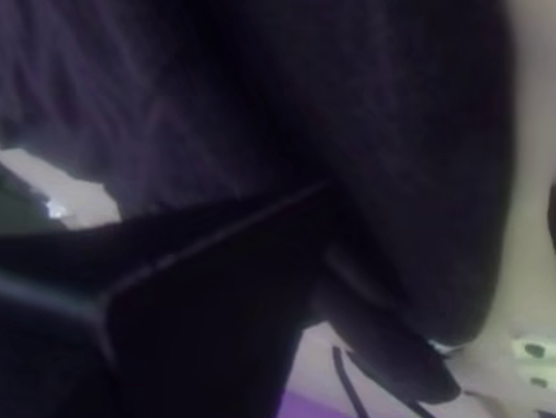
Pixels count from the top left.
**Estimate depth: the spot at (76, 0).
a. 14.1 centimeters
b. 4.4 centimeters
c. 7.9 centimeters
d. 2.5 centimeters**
a.

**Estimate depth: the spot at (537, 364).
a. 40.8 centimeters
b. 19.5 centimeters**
b.

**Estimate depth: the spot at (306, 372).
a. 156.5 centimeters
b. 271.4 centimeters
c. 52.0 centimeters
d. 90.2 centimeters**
c.

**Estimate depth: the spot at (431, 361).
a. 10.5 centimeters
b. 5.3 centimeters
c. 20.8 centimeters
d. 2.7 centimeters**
c.

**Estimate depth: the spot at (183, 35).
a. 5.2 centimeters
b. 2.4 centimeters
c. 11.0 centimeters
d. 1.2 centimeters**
c.

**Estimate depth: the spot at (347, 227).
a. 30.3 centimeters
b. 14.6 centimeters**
b.

